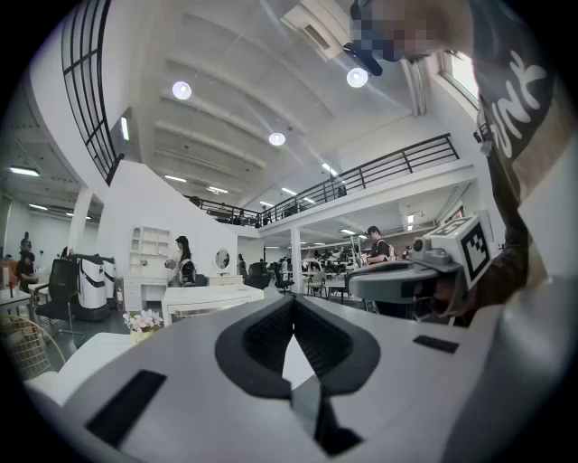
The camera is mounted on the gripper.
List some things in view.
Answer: Gripper, people, railings, ceiling lights, chairs, flowers
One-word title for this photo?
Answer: Workshop
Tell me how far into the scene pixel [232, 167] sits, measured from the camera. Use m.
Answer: I'd estimate 5.42 m.
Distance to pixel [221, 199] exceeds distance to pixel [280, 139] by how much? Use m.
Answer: 2.56 m farther.
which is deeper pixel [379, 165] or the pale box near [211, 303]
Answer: pixel [379, 165]
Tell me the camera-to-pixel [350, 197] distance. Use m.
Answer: Close to 3.27 m.
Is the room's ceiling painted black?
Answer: No, it's whitish.
